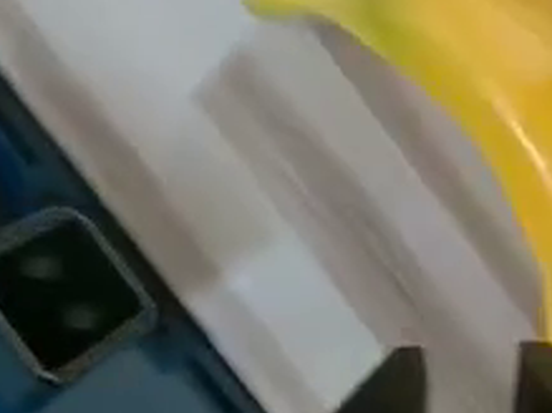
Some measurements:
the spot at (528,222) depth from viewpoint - 0.160 m
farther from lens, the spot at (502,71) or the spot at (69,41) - The spot at (69,41)
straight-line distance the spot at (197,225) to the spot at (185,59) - 0.050 m
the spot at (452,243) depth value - 0.206 m
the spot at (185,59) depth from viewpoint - 0.229 m
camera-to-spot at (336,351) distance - 0.240 m
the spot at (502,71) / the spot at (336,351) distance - 0.115 m
